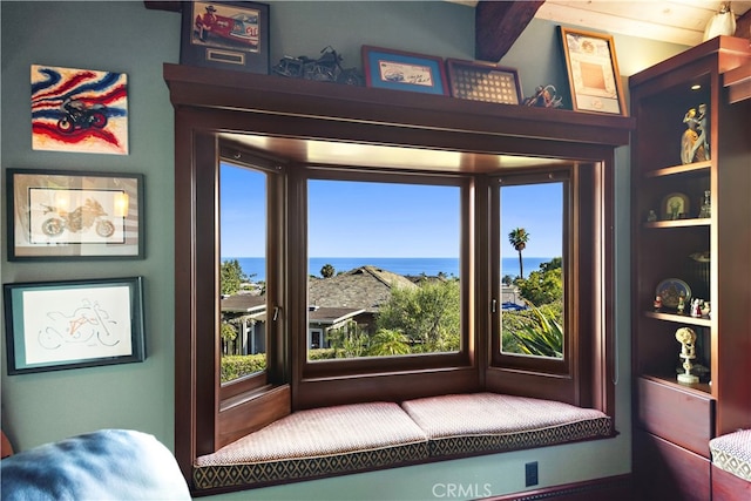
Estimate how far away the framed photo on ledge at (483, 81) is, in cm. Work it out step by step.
Endpoints: (447, 77), (520, 86)
Actual span ≈ 35.1 cm
Span in the image = sqrt((520 - 447)^2 + (86 - 77)^2) = 74 px
Focal length ≈ 410 px
Distance = focal length * actual span / span in the image = 410 * 35.1 / 74 = 194.5 cm
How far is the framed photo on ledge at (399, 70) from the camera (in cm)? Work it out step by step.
Endpoints: (363, 65), (445, 75)
Actual span ≈ 37.6 cm
Span in the image = sqrt((445 - 363)^2 + (75 - 65)^2) = 83 px
Distance = focal length * actual span / span in the image = 410 * 37.6 / 83 = 185.7 cm
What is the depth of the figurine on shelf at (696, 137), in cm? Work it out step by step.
Endpoints: (691, 107), (695, 162)
Actual span ≈ 26.5 cm
Span in the image = sqrt((695 - 691)^2 + (162 - 107)^2) = 55 px
Distance = focal length * actual span / span in the image = 410 * 26.5 / 55 = 197.5 cm
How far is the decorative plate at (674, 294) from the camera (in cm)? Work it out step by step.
Endpoints: (655, 293), (691, 293)
Actual span ≈ 18.7 cm
Span in the image = 691 - 655 = 36 px
Distance = focal length * actual span / span in the image = 410 * 18.7 / 36 = 213.0 cm
